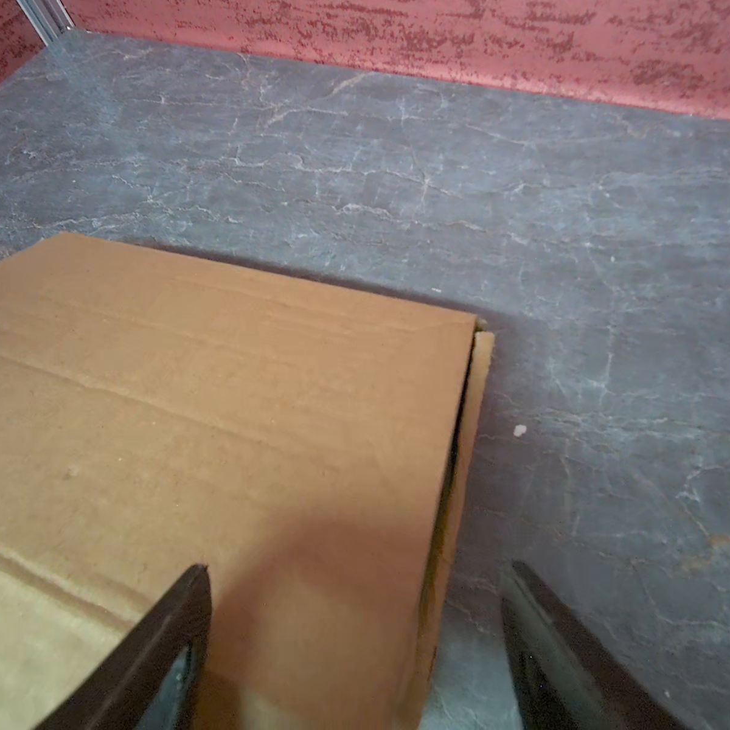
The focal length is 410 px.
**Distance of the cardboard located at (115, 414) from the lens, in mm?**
151 mm.

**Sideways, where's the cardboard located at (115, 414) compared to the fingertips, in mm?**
Left by 85 mm.

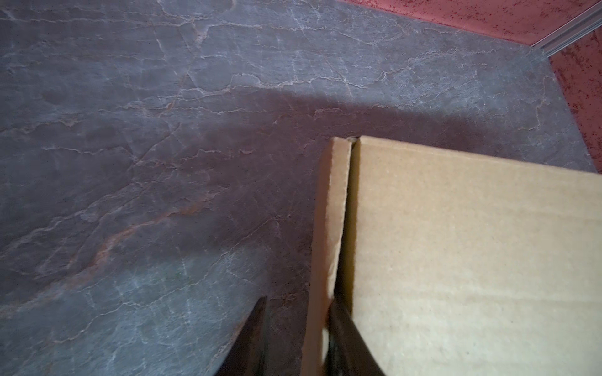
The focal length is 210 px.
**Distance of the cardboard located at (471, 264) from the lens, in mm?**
111 mm.

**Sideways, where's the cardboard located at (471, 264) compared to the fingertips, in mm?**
Right by 92 mm.

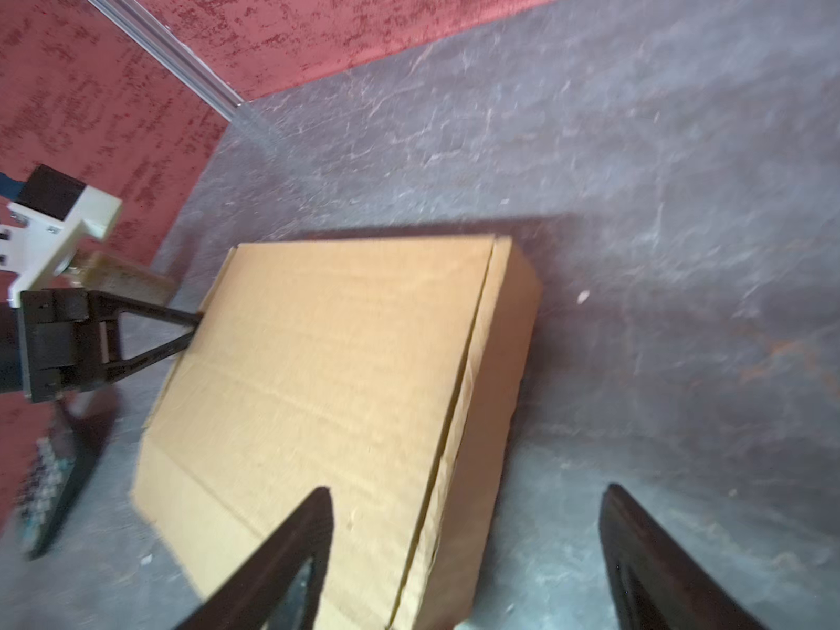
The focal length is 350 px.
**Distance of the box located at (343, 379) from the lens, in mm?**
201 mm.

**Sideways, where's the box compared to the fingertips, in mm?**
Left by 65 mm.

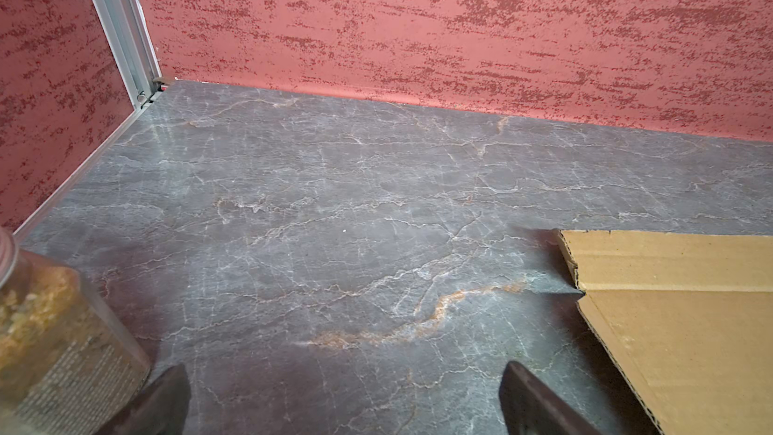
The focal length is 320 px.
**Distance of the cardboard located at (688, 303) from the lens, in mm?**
236 mm.

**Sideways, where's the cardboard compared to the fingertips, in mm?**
Right by 261 mm.

